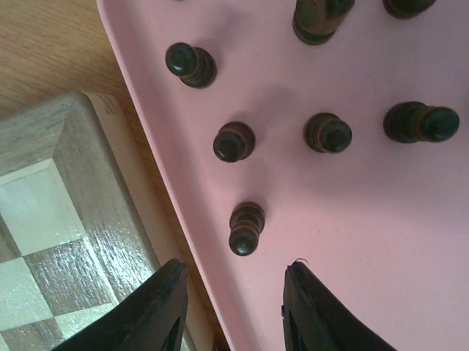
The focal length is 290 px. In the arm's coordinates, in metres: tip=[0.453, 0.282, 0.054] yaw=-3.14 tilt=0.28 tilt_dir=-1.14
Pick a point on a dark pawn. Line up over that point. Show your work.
Dark pawn: pixel (191, 63)
Where the gripper would land: (240, 264)
Offset right in the image ≈ -0.016 m
Offset up in the image ≈ 0.069 m
Image right, in the arm's axes = (cos(yaw), sin(yaw)) = (cos(-3.14), sin(-3.14)) = (-1.000, -0.002)
Image up, in the arm's axes = (-sin(yaw), cos(yaw)) = (0.002, -1.000)
Move = offset right * image right + offset up * image up = -0.016 * (-1.000, -0.002) + 0.069 * (0.002, -1.000) = (0.016, -0.069) m
New position = tip + move = (0.453, 0.282) + (0.016, -0.069) = (0.469, 0.213) m
Length of the move = sqrt(0.016^2 + (-0.069)^2) = 0.071 m
Lined up already (within 0.02 m)? 0.071 >= 0.02, so no
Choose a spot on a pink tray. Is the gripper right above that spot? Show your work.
Pink tray: pixel (375, 213)
Where the gripper would land: (240, 264)
Offset right in the image ≈ 0.055 m
Offset up in the image ≈ 0.012 m
Image right, in the arm's axes = (cos(yaw), sin(yaw)) = (cos(-3.14), sin(-3.14)) = (-1.000, -0.002)
Image up, in the arm's axes = (-sin(yaw), cos(yaw)) = (0.002, -1.000)
Move = offset right * image right + offset up * image up = 0.055 * (-1.000, -0.002) + 0.012 * (0.002, -1.000) = (-0.055, -0.012) m
New position = tip + move = (0.453, 0.282) + (-0.055, -0.012) = (0.398, 0.270) m
Length of the move = sqrt((-0.055)^2 + (-0.012)^2) = 0.056 m
Lined up (within 0.02 m)? 0.056 >= 0.02, so no
